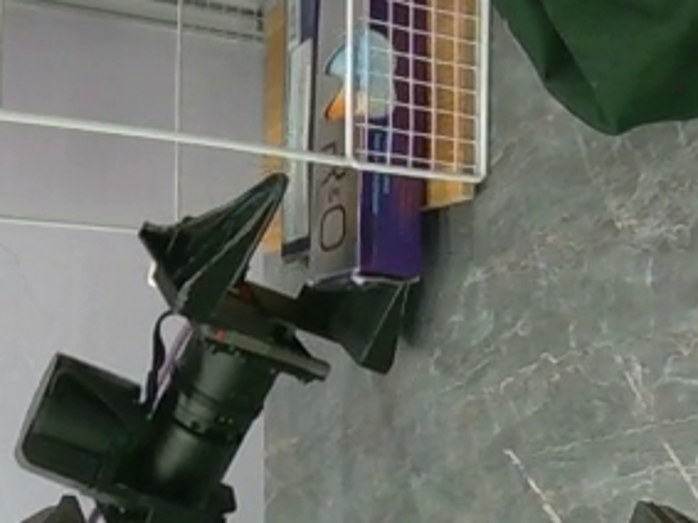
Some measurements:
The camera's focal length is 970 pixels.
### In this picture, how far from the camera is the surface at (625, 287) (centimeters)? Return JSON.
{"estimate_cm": 41.6}

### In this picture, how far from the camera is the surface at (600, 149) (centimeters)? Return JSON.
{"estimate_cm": 43.7}

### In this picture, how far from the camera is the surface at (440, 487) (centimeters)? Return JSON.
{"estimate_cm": 53.7}

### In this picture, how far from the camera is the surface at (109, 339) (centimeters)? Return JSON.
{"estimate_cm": 81.5}

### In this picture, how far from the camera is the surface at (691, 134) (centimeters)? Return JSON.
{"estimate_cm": 38.8}

